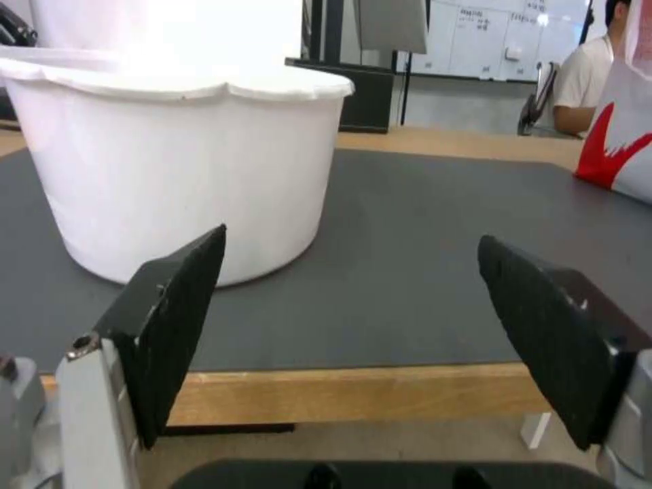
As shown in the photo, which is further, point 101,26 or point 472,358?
point 101,26

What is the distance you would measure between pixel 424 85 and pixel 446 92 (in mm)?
217

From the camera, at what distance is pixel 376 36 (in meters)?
1.850

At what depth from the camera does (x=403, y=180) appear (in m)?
0.422

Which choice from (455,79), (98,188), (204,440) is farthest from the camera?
(455,79)

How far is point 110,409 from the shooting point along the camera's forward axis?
0.208 ft

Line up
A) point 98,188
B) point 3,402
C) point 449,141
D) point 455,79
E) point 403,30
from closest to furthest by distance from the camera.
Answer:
point 3,402 < point 98,188 < point 449,141 < point 403,30 < point 455,79

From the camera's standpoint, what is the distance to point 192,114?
0.508 ft

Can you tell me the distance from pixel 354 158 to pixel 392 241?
0.736ft

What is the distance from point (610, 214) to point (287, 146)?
1.308 feet

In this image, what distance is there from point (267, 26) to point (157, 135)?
2.108 ft

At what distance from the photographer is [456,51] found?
2676 mm

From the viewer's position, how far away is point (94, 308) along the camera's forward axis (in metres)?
0.179

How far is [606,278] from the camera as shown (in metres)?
0.254

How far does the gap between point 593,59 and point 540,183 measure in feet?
6.108

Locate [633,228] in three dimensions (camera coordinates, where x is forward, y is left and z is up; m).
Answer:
(0.344, -0.326, 0.014)

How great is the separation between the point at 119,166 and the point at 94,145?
13 mm

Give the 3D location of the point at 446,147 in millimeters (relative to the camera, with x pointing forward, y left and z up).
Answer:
(616, -227, 140)

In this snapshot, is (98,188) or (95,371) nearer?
(95,371)

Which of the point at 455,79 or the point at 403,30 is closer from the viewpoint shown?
the point at 403,30

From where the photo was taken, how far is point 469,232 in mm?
305

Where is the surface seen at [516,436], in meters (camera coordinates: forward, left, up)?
(1.119, -0.657, -0.491)

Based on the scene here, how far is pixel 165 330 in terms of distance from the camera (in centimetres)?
8.7
